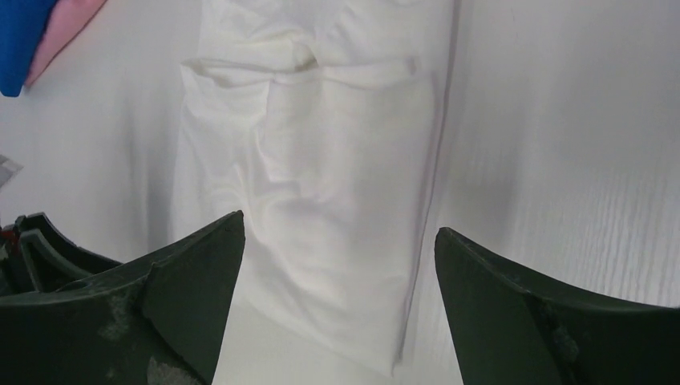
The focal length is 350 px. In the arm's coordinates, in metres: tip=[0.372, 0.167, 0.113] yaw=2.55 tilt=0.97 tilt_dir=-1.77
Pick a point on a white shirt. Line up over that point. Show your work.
White shirt: pixel (321, 200)
Going straight down, the gripper lands at: (406, 217)
Gap right in the picture ≈ -0.065 m
Gap up in the picture ≈ 0.009 m
Picture right, in the arm's axes = (cos(yaw), sin(yaw)) = (cos(2.55), sin(2.55)) = (-0.830, 0.558)
Picture up, in the arm's axes = (-sin(yaw), cos(yaw)) = (-0.558, -0.830)
Move = gap right * picture right + gap up * picture up = -0.065 * (-0.830, 0.558) + 0.009 * (-0.558, -0.830) = (0.049, -0.044) m
Target = tip + move = (0.372, 0.167) + (0.049, -0.044) = (0.421, 0.123) m
Length of the move = sqrt(0.049^2 + (-0.044)^2) = 0.066 m
Lined up before moving (within 0.02 m)? 0.066 >= 0.02, so no
